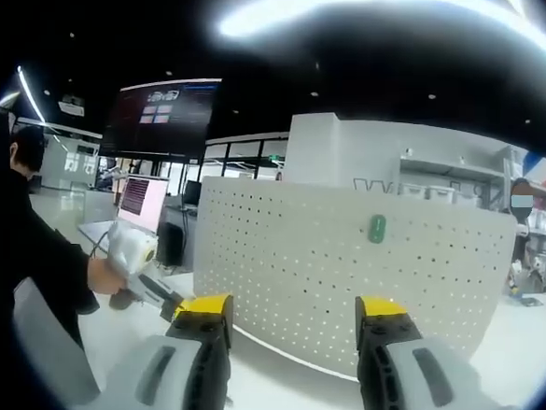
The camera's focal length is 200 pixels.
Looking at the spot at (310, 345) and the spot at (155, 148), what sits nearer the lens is the spot at (310, 345).
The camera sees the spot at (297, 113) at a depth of 3.109 m.
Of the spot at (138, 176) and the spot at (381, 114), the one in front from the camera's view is the spot at (138, 176).
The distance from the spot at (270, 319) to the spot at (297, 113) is 3.311 m.
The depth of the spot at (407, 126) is 2.206 m.
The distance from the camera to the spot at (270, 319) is 0.369 m.
